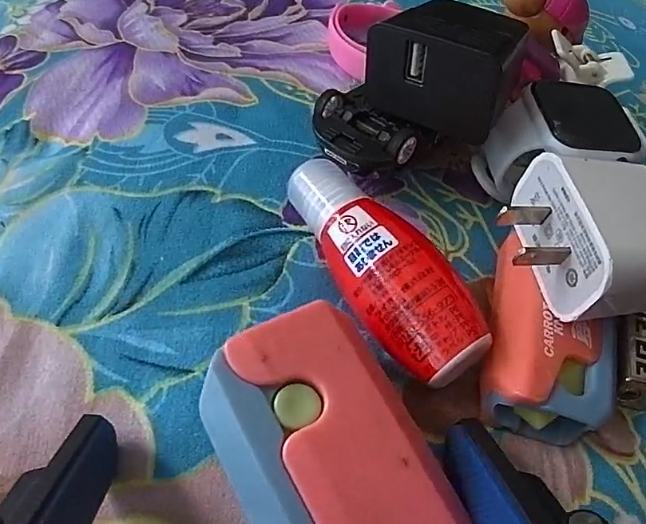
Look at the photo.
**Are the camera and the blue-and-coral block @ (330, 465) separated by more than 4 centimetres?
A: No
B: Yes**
B

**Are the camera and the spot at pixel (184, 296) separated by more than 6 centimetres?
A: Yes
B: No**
A

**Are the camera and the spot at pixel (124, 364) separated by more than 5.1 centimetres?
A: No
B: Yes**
B

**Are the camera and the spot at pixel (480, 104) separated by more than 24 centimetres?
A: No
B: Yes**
A

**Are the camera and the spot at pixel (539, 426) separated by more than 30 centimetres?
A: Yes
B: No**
B

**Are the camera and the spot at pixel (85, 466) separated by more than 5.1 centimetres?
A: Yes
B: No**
A

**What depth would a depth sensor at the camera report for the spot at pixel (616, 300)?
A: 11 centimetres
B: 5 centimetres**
A

